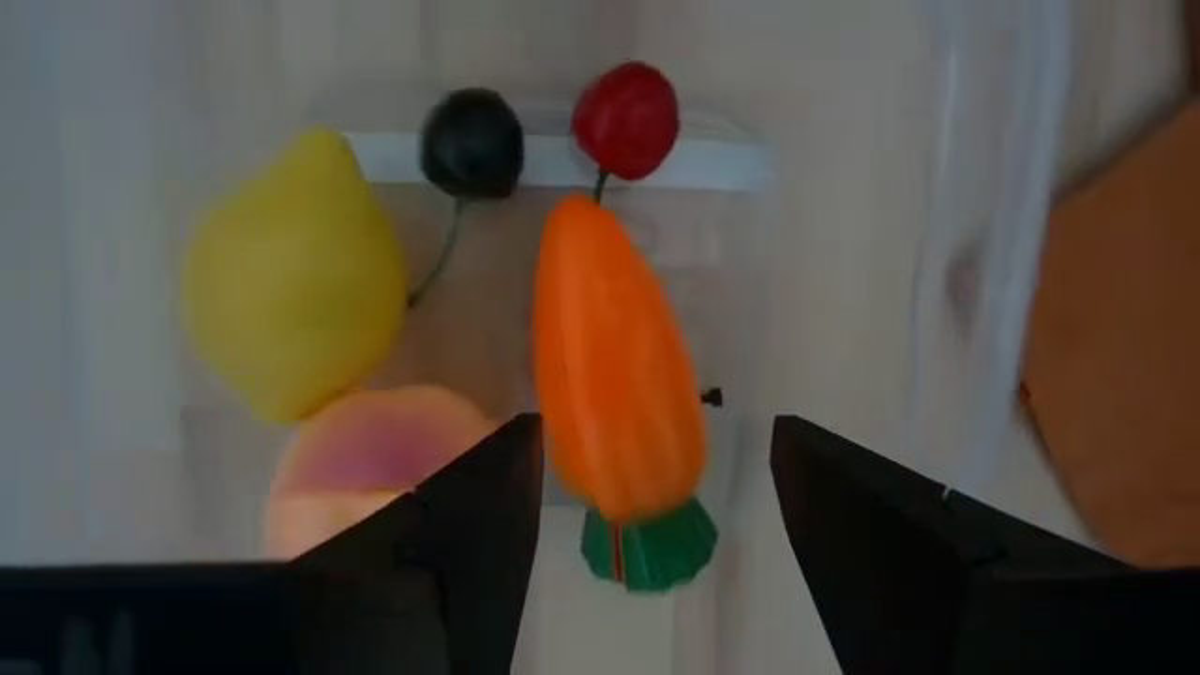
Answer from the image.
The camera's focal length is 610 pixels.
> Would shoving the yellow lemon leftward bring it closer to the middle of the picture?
no
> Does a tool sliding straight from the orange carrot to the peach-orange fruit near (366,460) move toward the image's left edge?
yes
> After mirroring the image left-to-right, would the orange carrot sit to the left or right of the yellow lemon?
left
